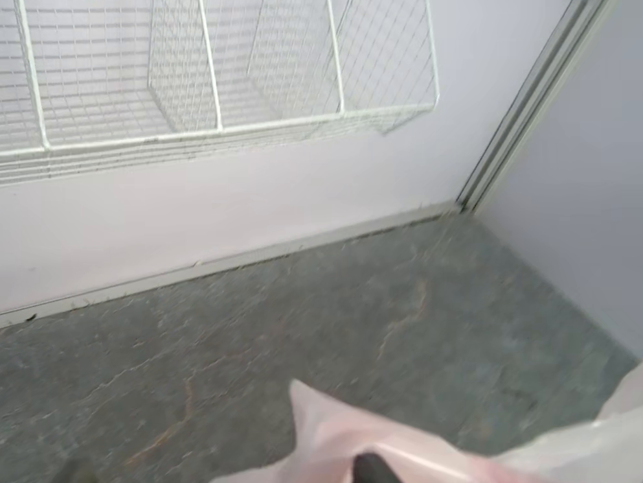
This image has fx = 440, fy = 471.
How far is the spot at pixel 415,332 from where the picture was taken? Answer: It's 65.0 cm away.
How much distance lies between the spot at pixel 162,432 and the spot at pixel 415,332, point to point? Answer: Just about 36.3 cm.
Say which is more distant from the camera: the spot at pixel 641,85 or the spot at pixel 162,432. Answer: The spot at pixel 641,85 is more distant.
